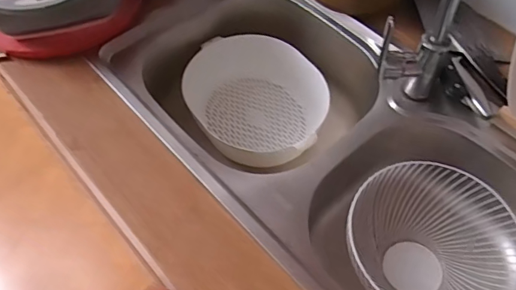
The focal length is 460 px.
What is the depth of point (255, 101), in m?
0.854
